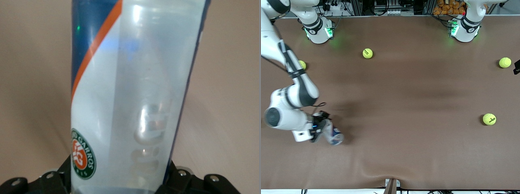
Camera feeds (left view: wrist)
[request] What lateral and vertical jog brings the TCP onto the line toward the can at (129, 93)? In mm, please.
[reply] Right 10 millimetres; up 71 millimetres.
